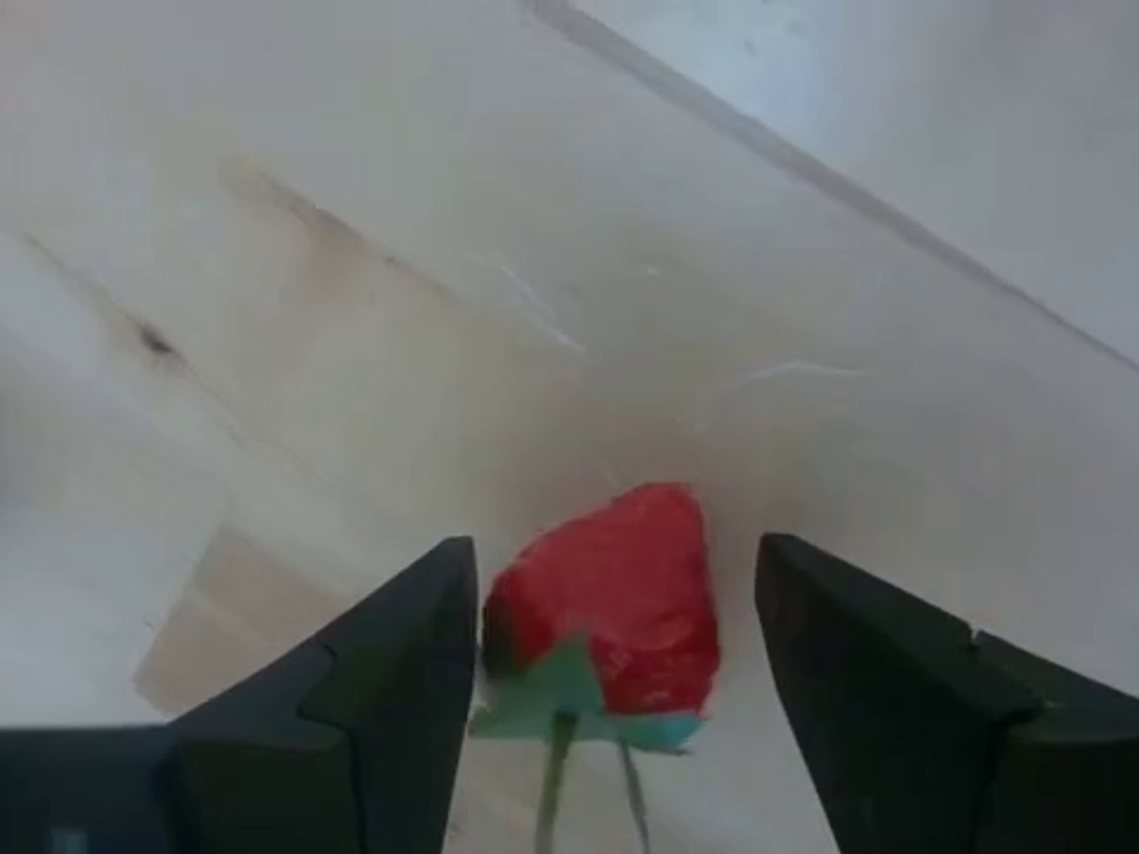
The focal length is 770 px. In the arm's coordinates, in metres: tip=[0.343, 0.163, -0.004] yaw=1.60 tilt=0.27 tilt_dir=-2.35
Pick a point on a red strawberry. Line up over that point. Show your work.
Red strawberry: pixel (603, 598)
Spot straight below the gripper: (620, 562)
Gap right in the picture ≈ -0.001 m
Gap up in the picture ≈ 0.003 m
Picture right, in the arm's axes = (cos(yaw), sin(yaw)) = (cos(1.60), sin(1.60)) = (-0.029, 1.000)
Picture up, in the arm's axes = (-sin(yaw), cos(yaw)) = (-1.000, -0.029)
Move = gap right · picture right + gap up · picture up = -0.001 · (-0.029, 1.000) + 0.003 · (-1.000, -0.029) = (-0.003, -0.001) m
Target = tip + move = (0.343, 0.163) + (-0.003, -0.001) = (0.340, 0.162) m
Distance to move = √((-0.003)² + (-0.001)²) = 0.003 m
Lined up before the move (within 0.02 m)? 0.003 < 0.02, so yes
